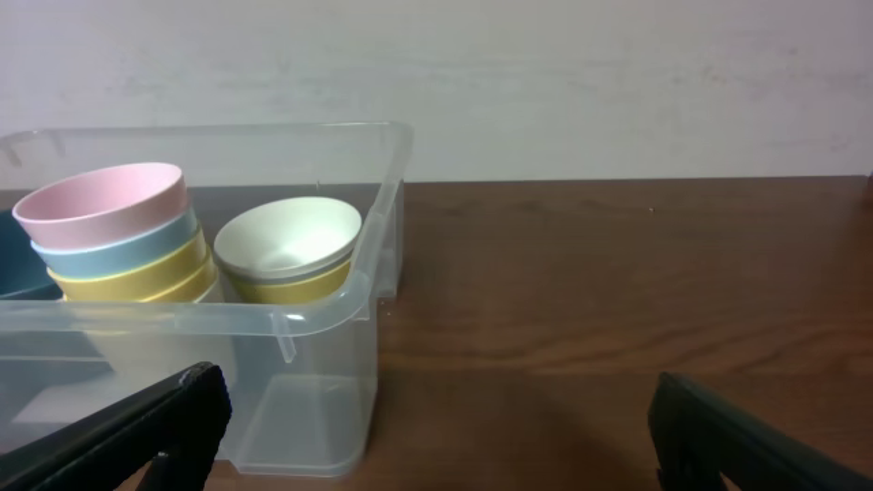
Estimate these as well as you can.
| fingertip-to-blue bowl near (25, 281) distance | 0.404m. |
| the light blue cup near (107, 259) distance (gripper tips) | 0.196m. |
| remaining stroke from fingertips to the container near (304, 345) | 0.080m. |
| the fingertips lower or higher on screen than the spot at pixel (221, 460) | Higher. |
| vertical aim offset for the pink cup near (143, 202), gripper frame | Up: 0.002m. |
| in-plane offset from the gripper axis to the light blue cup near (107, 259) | Left: 0.157m / down: 0.023m. |
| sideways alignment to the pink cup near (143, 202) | Left: 0.138m. |
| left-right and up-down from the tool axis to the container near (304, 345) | Left: 0.055m / down: 0.046m. |
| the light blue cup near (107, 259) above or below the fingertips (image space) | Above. |
